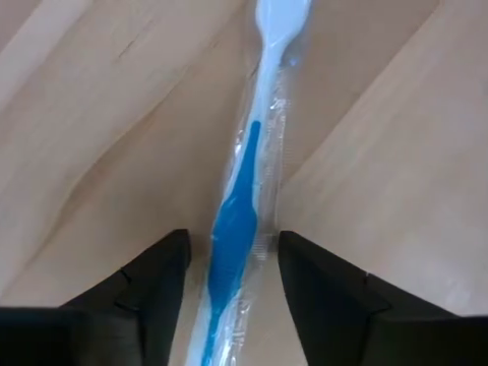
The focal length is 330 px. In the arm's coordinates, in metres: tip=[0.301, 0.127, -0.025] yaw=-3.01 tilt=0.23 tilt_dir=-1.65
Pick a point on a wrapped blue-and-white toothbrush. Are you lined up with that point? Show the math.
Wrapped blue-and-white toothbrush: at (236, 219)
Where the gripper would land: (230, 243)
Gap right in the picture ≈ 0.000 m
Gap up in the picture ≈ 0.011 m
Picture right, in the arm's axes = (cos(yaw), sin(yaw)) = (cos(-3.01), sin(-3.01)) = (-0.991, -0.131)
Picture up, in the arm's axes = (-sin(yaw), cos(yaw)) = (0.131, -0.991)
Move = gap right × picture right + gap up × picture up = 0.000 × (-0.991, -0.131) + 0.011 × (0.131, -0.991) = (0.001, -0.011) m
Goal = tip + move = (0.301, 0.127) + (0.001, -0.011) = (0.302, 0.116) m
Distance to move = √(0.001² + (-0.011)²) = 0.011 m
Lined up (within 0.02 m)? 0.011 < 0.02, so yes
